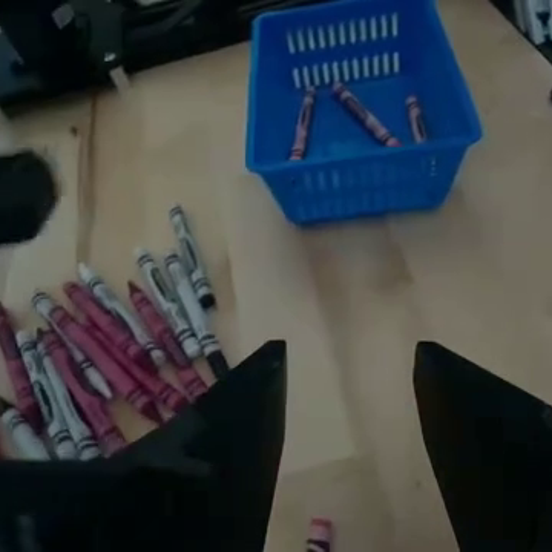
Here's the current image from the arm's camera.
Q: If the silvery-grey crayon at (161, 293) were slid left in the camera's view with the gripper held still, would the two get closer?
A: No.
Q: Which way does the blue basket at (370, 45) travel if it's shoved outward, away from the photo's middle, left or right?
A: Right.
Q: If you kept only the pixel columns with index below width / 2, would the silvery-grey crayon still be visible?
A: Yes.
Q: With sorted(objs, key=lambda o: o.x), would the blue basket at (370, 45) appear after or before a detection at the image's centre column?
A: After.
